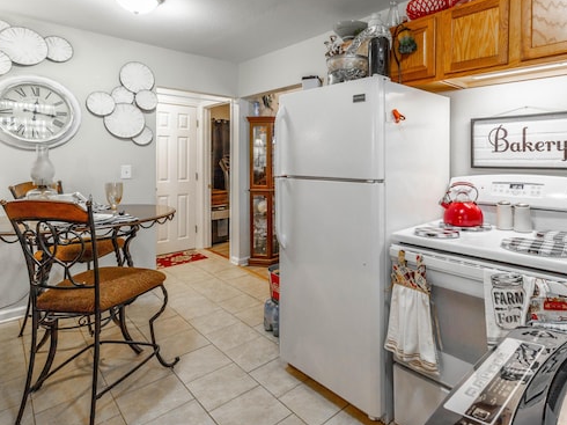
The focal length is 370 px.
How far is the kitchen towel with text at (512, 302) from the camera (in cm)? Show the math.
Opposite edges: (493, 269), (493, 345)
Physical size ≈ 26.6 cm
Size in the image = 345 - 269 = 76 px
Depth = focal length · physical size / size in the image = 370 · 26.6 / 76 = 129.5 cm
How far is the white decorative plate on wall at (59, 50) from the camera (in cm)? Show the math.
Opposite edges: (47, 50), (74, 50)
Physical size ≈ 21.5 cm
Size in the image = 74 - 47 = 27 px
Depth = focal length · physical size / size in the image = 370 · 21.5 / 27 = 294.6 cm
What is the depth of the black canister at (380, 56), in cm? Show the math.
Opposite edges: (379, 36), (379, 75)
Physical size ≈ 21.7 cm
Size in the image = 75 - 36 = 39 px
Depth = focal length · physical size / size in the image = 370 · 21.7 / 39 = 205.9 cm
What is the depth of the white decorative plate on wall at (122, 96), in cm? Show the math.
Opposite edges: (111, 94), (134, 94)
Physical size ≈ 20.7 cm
Size in the image = 134 - 111 = 23 px
Depth = focal length · physical size / size in the image = 370 · 20.7 / 23 = 333.0 cm
